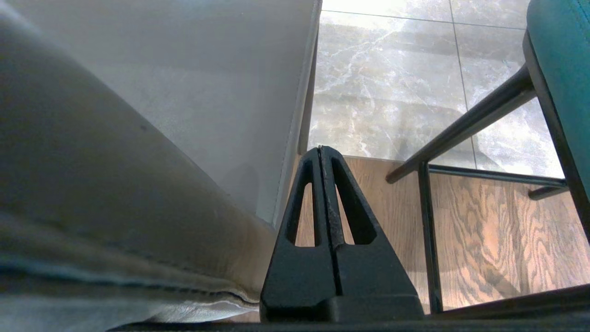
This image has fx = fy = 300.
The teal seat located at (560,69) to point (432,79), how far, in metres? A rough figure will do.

I'd say 0.79 metres.

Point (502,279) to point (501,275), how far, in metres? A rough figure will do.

I'd say 0.01 metres.

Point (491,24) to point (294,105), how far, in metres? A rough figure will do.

I'd say 1.25 metres.

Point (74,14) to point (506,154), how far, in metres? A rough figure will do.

I'd say 1.05 metres.

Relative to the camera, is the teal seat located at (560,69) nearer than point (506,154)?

Yes.

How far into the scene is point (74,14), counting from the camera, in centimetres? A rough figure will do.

28 centimetres.

